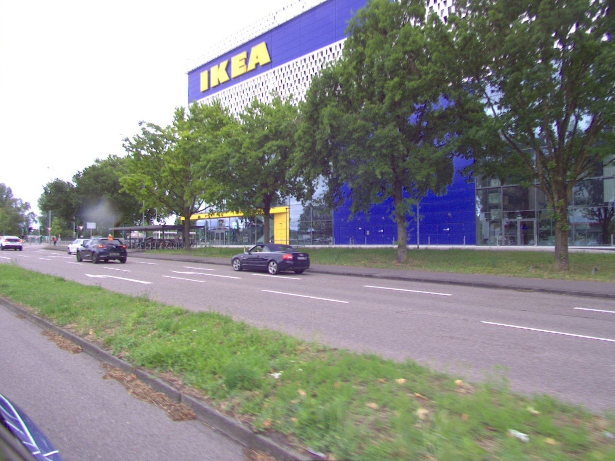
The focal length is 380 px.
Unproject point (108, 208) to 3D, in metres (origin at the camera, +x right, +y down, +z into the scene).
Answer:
(-25.75, -2.73, 51.03)

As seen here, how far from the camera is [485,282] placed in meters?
13.8

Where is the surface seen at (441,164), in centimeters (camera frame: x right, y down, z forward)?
(697, -330, 1964)

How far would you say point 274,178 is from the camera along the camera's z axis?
28860 millimetres

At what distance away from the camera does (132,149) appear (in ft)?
119

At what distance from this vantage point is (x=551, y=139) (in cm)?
1900

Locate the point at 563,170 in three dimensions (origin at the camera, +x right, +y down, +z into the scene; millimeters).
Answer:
(11525, -2606, 16744)

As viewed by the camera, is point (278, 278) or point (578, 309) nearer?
point (578, 309)

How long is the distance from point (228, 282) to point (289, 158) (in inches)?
486

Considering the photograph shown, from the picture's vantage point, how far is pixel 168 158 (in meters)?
36.9

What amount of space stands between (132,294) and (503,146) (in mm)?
17878

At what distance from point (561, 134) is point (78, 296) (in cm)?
1858

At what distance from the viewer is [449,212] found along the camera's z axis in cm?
3634

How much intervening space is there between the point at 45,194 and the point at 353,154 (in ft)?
171

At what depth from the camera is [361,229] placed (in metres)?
43.2

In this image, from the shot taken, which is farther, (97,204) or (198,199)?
(97,204)

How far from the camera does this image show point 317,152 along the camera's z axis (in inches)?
823

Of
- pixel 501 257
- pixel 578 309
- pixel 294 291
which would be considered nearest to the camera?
pixel 578 309

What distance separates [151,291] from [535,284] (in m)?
12.5

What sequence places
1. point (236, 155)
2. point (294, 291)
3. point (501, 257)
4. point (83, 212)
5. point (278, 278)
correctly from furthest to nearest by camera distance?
point (83, 212) > point (236, 155) > point (501, 257) > point (278, 278) > point (294, 291)

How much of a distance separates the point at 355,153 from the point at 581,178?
10.3 meters

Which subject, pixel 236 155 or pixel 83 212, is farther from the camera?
pixel 83 212

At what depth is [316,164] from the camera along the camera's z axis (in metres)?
21.1
